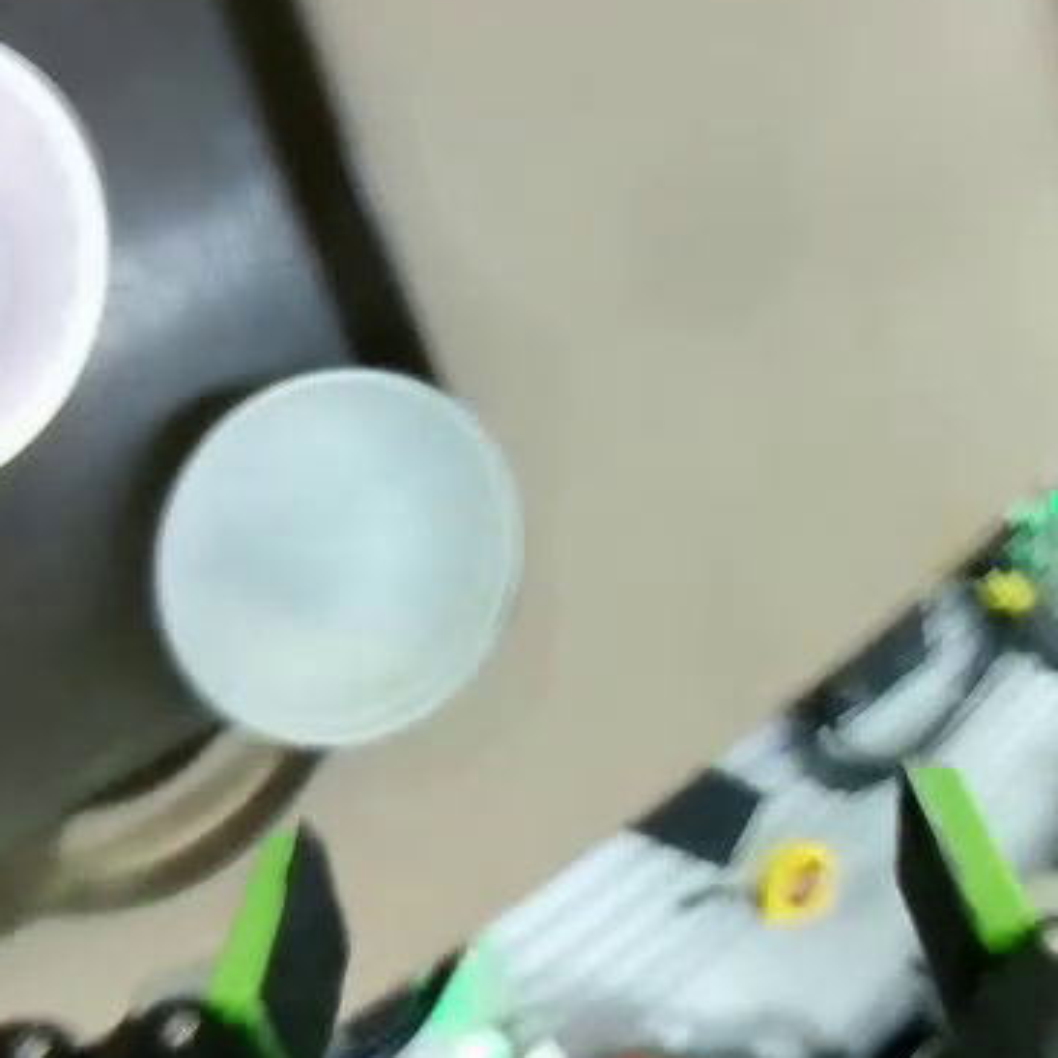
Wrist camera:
What's the depth of the white bowl @ (343,543) in this frame? Give it in metres. Digits only. Answer: 0.355
Ignore everything else; how wide is the white bowl @ (343,543)? Give it in metres. Digits only. Answer: 0.122
